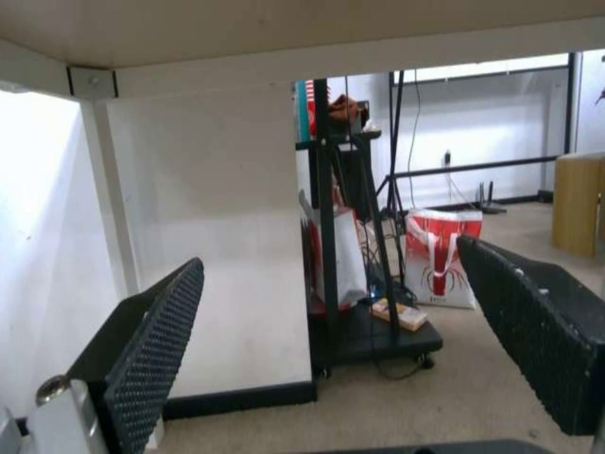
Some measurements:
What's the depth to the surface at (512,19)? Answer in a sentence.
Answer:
The distance from the camera to the surface at (512,19) is 60.2 cm.
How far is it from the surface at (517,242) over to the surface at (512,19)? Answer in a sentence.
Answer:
The surface at (517,242) and the surface at (512,19) sit about 173.8 cm from each other.
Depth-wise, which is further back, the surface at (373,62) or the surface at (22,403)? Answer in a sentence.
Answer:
Of the surface at (373,62) and the surface at (22,403), the camera is farther from the surface at (22,403).
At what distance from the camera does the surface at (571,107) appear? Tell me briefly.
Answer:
The depth of the surface at (571,107) is 254.5 cm.
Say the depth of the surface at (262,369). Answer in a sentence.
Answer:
Seen from the camera, the surface at (262,369) lies at a depth of 89.4 cm.
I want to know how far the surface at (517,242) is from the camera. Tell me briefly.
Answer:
The depth at the surface at (517,242) is 199.5 cm.
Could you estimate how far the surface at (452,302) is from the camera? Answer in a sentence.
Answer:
Seen from the camera, the surface at (452,302) lies at a depth of 130.0 cm.
